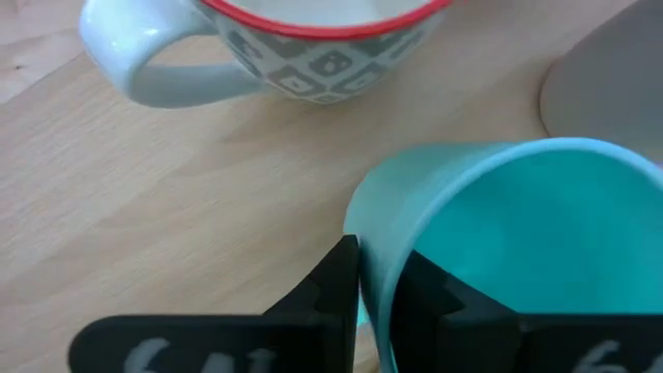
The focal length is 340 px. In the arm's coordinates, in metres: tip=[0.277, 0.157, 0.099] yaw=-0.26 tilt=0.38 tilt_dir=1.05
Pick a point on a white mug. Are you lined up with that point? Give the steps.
White mug: pixel (301, 47)
Spot straight below the gripper: (342, 229)
Gap right in the image ~ -0.020 m
Gap up in the image ~ 0.048 m
Image right, in the arm's axes = (cos(yaw), sin(yaw)) = (cos(-0.26), sin(-0.26)) = (0.966, -0.257)
Image up, in the arm's axes = (-sin(yaw), cos(yaw)) = (0.257, 0.966)
Move = gap right * image right + gap up * image up = -0.020 * (0.966, -0.257) + 0.048 * (0.257, 0.966) = (-0.007, 0.052) m
Goal = tip + move = (0.277, 0.157) + (-0.007, 0.052) = (0.270, 0.209) m
Length of the move = sqrt((-0.007)**2 + 0.052**2) = 0.052 m
Lined up (within 0.02 m)? 0.052 >= 0.02, so no
